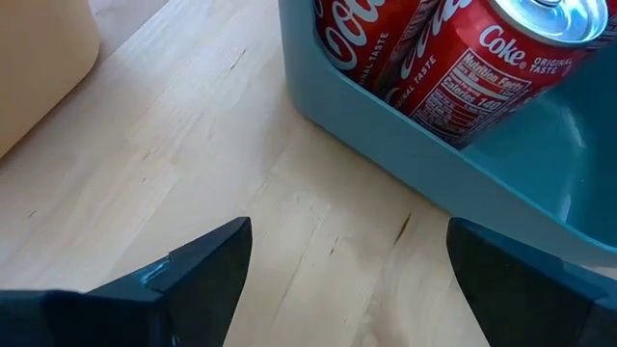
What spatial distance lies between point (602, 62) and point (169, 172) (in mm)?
317

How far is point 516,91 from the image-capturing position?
0.432 ft

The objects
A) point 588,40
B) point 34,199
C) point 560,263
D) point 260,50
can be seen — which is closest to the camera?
point 560,263

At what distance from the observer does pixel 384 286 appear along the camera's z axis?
0.649 ft

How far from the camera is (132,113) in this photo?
206 millimetres

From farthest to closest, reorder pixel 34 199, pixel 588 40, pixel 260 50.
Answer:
pixel 260 50 → pixel 34 199 → pixel 588 40

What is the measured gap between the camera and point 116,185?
0.619 ft

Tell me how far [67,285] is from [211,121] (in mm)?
125

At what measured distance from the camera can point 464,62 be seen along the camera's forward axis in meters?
0.132

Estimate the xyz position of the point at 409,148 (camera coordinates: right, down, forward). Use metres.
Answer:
(0.053, -0.015, 0.170)

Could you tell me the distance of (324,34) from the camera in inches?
6.10

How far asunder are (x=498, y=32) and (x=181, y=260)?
0.448ft

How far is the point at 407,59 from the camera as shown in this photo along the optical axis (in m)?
0.167

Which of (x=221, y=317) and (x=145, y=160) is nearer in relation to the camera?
(x=221, y=317)

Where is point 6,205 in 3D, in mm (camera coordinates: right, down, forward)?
(-172, 16, 174)

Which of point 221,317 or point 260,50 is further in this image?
point 260,50

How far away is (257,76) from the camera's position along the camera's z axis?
0.764 feet

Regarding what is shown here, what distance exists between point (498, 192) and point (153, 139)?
0.203 meters

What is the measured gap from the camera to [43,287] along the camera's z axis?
16.5 centimetres

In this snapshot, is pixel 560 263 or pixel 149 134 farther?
pixel 149 134

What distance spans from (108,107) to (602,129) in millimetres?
363

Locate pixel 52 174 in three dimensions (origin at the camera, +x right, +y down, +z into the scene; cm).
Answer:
(-15.4, -0.1, 18.4)

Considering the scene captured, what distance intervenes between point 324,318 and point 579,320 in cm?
14.8
